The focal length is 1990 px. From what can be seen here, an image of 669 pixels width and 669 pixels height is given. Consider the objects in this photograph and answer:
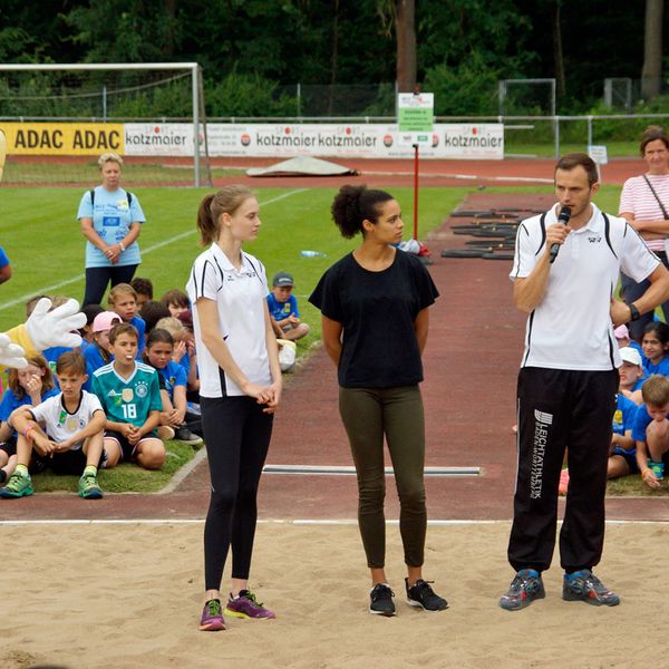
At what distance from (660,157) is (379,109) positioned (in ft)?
194

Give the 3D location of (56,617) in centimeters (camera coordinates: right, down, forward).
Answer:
(-138, 140, 989)

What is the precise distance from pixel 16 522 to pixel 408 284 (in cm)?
387

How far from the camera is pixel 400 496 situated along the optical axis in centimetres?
990

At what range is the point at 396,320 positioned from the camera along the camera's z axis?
31.9ft

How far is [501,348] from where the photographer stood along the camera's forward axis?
21.4m

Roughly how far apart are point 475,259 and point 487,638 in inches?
896

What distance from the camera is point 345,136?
62.8m

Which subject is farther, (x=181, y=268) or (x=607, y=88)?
(x=607, y=88)

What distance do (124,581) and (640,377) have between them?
5147 millimetres

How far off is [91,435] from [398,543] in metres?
2.82

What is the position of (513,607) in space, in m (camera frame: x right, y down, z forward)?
(0.89, 1.36, 9.95)

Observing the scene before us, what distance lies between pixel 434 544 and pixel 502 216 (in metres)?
27.8

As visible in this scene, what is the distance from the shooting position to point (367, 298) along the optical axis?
969cm

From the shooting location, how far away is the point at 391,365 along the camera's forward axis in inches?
382

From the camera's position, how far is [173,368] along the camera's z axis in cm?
1565

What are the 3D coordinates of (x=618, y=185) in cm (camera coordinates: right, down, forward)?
(700, -367, 4907)

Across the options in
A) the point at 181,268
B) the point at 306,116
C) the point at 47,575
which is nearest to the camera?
the point at 47,575

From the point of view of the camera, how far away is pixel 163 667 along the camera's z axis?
8801mm

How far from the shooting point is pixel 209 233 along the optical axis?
9852mm

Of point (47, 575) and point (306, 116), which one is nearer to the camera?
point (47, 575)

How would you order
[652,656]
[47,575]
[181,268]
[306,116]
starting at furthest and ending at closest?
[306,116]
[181,268]
[47,575]
[652,656]

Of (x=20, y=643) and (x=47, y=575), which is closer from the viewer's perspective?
(x=20, y=643)
